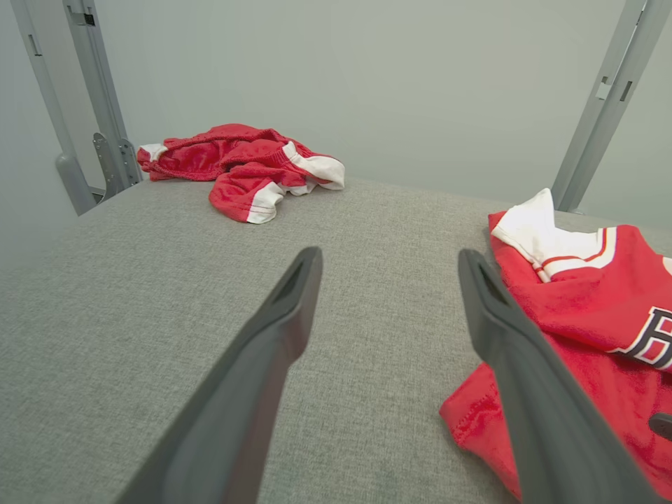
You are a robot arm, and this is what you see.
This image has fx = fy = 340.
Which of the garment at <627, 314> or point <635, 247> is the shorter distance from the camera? garment at <627, 314>
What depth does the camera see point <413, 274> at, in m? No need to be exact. 0.27
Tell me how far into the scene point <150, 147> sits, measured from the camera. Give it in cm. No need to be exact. 43
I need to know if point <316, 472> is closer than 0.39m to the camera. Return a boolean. true
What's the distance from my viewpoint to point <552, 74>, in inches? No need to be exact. 21
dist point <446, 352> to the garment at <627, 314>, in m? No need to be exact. 0.12
